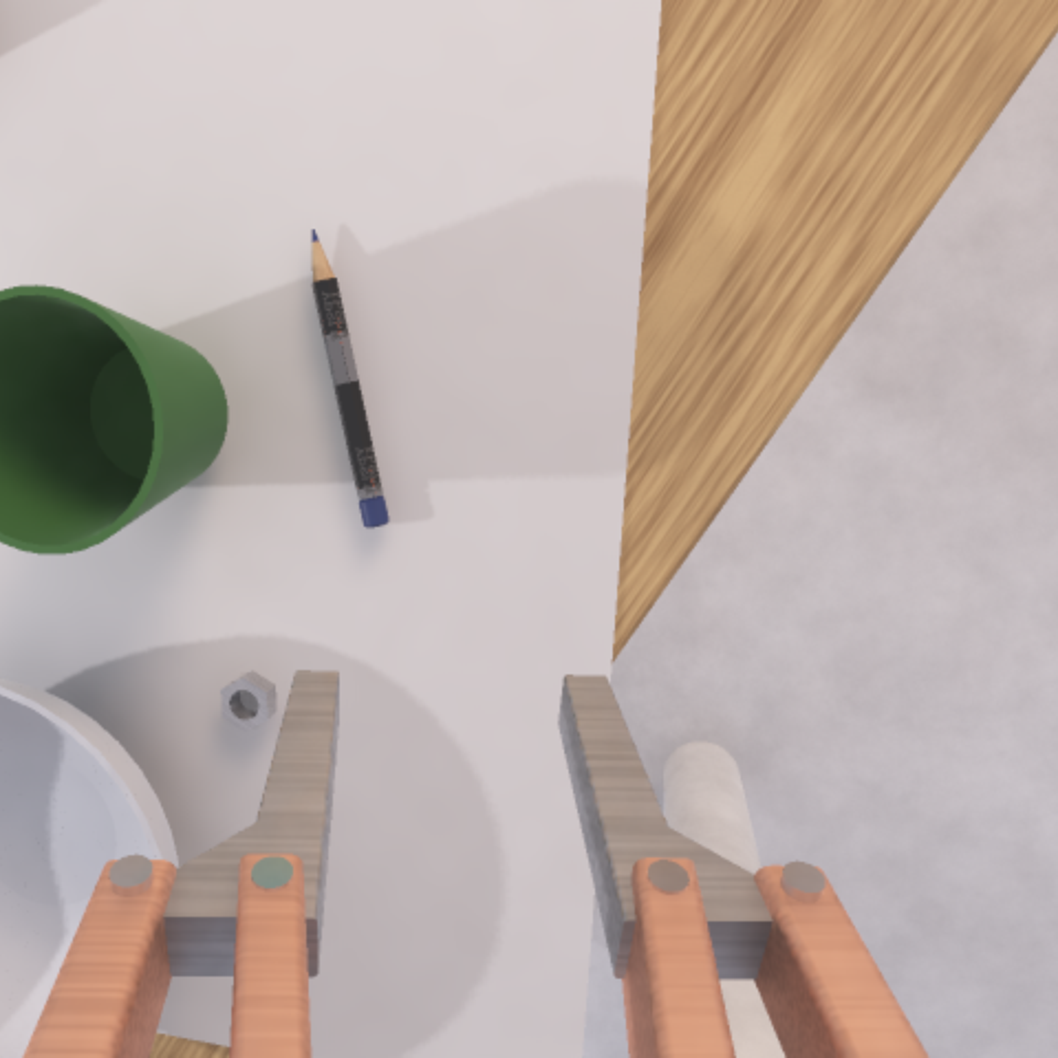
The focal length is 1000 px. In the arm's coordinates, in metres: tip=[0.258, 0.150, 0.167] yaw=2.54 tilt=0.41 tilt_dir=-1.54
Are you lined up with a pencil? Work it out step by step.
Pencil: pixel (347, 389)
Spot straight below the gripper: (567, 504)
Error right in the picture ~ -0.081 m
Error up in the picture ~ 0.039 m
Picture right, in the arm's axes = (cos(yaw), sin(yaw)) = (cos(2.54), sin(2.54)) = (-0.824, 0.566)
Picture up, in the arm's axes = (-sin(yaw), cos(yaw)) = (-0.566, -0.824)
Move = error right * picture right + error up * picture up = -0.081 * (-0.824, 0.566) + 0.039 * (-0.566, -0.824) = (0.045, -0.078) m
New position = tip + move = (0.258, 0.150) + (0.045, -0.078) = (0.303, 0.072) m
Length of the move = sqrt(0.045**2 + (-0.078)**2) = 0.090 m
Lined up (within 0.02 m)? 0.090 >= 0.02, so no
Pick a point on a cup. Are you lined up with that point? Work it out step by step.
Cup: pixel (65, 417)
Spot straight below the gripper: (567, 504)
Error right in the picture ~ -0.190 m
Error up in the picture ~ 0.025 m
Picture right, in the arm's axes = (cos(yaw), sin(yaw)) = (cos(2.54), sin(2.54)) = (-0.824, 0.566)
Picture up, in the arm's axes = (-sin(yaw), cos(yaw)) = (-0.566, -0.824)
Move = error right * picture right + error up * picture up = -0.190 * (-0.824, 0.566) + 0.025 * (-0.566, -0.824) = (0.142, -0.128) m
New position = tip + move = (0.258, 0.150) + (0.142, -0.128) = (0.400, 0.022) m
Length of the move = sqrt(0.142**2 + (-0.128)**2) = 0.191 m
Lined up (within 0.02 m)? 0.191 >= 0.02, so no
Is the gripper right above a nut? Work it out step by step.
Nut: pixel (239, 710)
Spot straight below the gripper: (567, 504)
Error right in the picture ~ -0.125 m
Error up in the picture ~ -0.090 m
Picture right, in the arm's axes = (cos(yaw), sin(yaw)) = (cos(2.54), sin(2.54)) = (-0.824, 0.566)
Picture up, in the arm's axes = (-sin(yaw), cos(yaw)) = (-0.566, -0.824)
Move = error right * picture right + error up * picture up = -0.125 * (-0.824, 0.566) + (-0.090) * (-0.566, -0.824) = (0.154, 0.003) m
New position = tip + move = (0.258, 0.150) + (0.154, 0.003) = (0.412, 0.153) m
Length of the move = sqrt(0.154**2 + 0.003**2) = 0.154 m
Lined up (within 0.02 m)? 0.154 >= 0.02, so no
